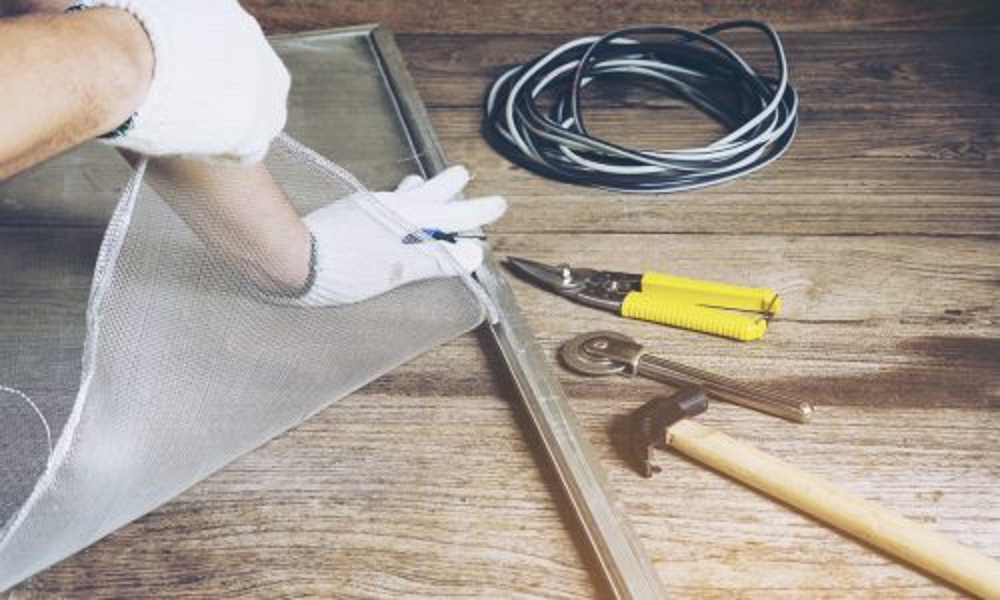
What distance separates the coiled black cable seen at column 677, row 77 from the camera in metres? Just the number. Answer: 1.78
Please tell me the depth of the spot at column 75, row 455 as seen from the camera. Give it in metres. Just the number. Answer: 1.17
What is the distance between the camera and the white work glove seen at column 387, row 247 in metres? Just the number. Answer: 1.36
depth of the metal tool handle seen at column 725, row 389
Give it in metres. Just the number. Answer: 1.35
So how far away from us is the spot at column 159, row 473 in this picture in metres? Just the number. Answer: 1.25
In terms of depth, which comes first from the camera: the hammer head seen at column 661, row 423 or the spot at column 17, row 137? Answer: spot at column 17, row 137
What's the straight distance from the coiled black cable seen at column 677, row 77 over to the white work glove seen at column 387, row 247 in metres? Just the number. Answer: 0.54
